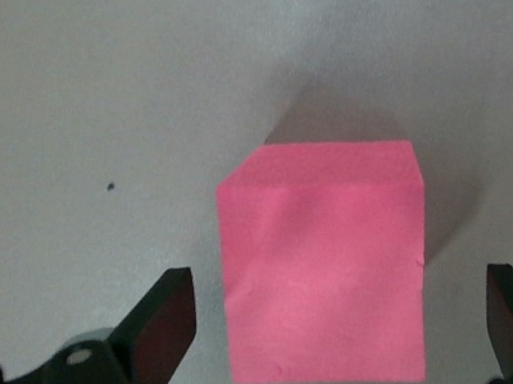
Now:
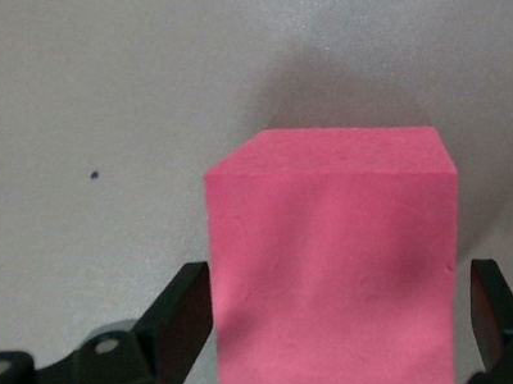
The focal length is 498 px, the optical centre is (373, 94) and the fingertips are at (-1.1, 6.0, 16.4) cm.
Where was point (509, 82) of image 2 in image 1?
[475, 101]
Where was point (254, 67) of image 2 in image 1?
[252, 90]
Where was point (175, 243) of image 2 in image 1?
[183, 246]
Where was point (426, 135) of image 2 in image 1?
[402, 149]
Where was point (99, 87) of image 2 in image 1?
[114, 109]
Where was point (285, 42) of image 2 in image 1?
[279, 68]
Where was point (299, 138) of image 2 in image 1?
[293, 154]
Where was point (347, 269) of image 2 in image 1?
[335, 265]
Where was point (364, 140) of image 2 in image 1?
[349, 154]
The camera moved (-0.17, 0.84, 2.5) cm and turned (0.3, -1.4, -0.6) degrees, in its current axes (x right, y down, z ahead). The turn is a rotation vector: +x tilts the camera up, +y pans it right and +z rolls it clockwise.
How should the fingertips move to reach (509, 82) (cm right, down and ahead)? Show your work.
Same point in image 1: (475, 101)
Lens distortion: small
With the camera's turn undone = (475, 101) rotated by (-0.3, 1.4, 0.6) degrees = (488, 105)
Shift in y = 105 - 82 = 23 px
Pixels from centre = 105 - 94 = 11 px
Depth = (focal length * move down - pixels from centre * move ahead) / shift = (498 * 0.84 - 11 * 2.5) / 23 = (418.32 - 27.5) / 23 = 390.82 / 23 = 17.0 cm
Right of the camera = (x - centre x) * depth / focal length = (509 - 373) * 17.0 / 498 = 4.6 cm
Down from the camera = (y - centre y) * depth / focal length = (82 - 94) * 17.0 / 498 = -0.4 cm
From the fingertips = (right, down, depth) - fingertips = (4.6, -0.4, 17.0) - (-1.1, 6.0, 16.4) = (5.7, -6.4, 0.6) cm
If I closed now, would that point be between the fingertips? no
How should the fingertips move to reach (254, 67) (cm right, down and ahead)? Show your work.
Same point in image 1: (252, 90)
Lens distortion: small
With the camera's turn undone = (252, 90) rotated by (-0.3, 1.4, 0.6) degrees = (265, 91)
Shift in y = 91 - 67 = 24 px
Pixels from centre = 91 - 94 = -3 px
Depth = (focal length * move down - pixels from centre * move ahead) / shift = (498 * 0.84 - (-3) * 2.5) / 24 = (418.32 - (-7.5)) / 24 = 425.82 / 24 = 17.7 cm
Right of the camera = (x - centre x) * depth / focal length = (254 - 373) * 17.7 / 498 = -4.2 cm
Down from the camera = (y - centre y) * depth / focal length = (67 - 94) * 17.7 / 498 = -1.0 cm
From the fingertips = (right, down, depth) - fingertips = (-4.2, -1.0, 17.7) - (-1.1, 6.0, 16.4) = (-3.1, -7.0, 1.3) cm
If I closed now, would that point be between the fingertips? no
